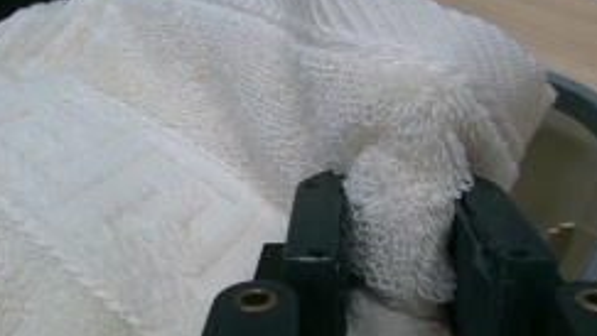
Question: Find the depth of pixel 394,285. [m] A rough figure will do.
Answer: Around 0.09 m.

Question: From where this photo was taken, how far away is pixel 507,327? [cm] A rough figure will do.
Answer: Around 7 cm.

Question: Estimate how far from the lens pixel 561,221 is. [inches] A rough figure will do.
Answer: Around 8 in.

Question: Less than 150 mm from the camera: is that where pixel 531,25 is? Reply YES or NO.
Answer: NO.

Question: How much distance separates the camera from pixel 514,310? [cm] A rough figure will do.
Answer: Around 7 cm.

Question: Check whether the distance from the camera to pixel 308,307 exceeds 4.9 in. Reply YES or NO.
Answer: NO.

